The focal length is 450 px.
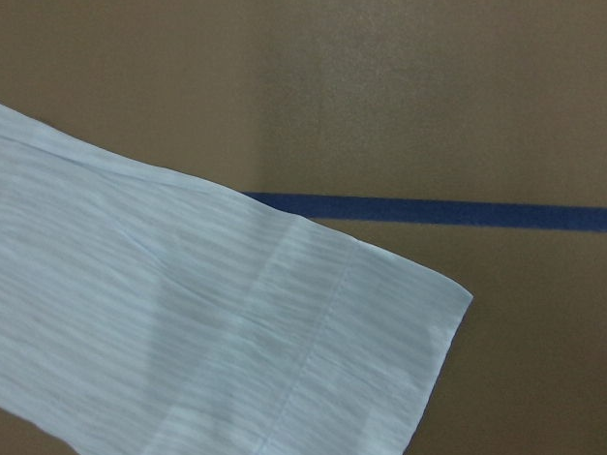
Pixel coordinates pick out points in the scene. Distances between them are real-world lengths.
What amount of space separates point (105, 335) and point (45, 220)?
0.057 meters

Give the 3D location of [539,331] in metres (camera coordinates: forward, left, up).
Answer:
(0.176, -0.093, -0.041)

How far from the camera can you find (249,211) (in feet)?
0.621

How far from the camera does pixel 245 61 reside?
20.1 cm

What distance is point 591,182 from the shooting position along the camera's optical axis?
0.183 m

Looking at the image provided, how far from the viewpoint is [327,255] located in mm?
184

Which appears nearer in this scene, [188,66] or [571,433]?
[571,433]

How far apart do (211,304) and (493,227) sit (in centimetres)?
12.0

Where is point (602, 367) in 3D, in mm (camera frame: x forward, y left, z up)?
(172, -116, -54)

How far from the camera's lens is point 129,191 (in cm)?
19.4

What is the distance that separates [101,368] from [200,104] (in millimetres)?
120

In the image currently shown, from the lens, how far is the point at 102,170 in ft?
0.645

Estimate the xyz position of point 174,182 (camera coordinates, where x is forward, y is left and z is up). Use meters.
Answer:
(0.193, 0.055, 0.019)

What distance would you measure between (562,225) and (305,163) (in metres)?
0.109

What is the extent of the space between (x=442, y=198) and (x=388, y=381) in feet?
0.254

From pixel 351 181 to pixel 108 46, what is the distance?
0.421 ft

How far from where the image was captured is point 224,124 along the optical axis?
0.648 ft

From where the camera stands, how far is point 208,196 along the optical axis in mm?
191

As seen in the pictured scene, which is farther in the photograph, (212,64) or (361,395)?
(212,64)

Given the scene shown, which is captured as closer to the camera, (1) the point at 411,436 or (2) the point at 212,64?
(1) the point at 411,436

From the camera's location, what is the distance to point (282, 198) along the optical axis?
0.191 meters
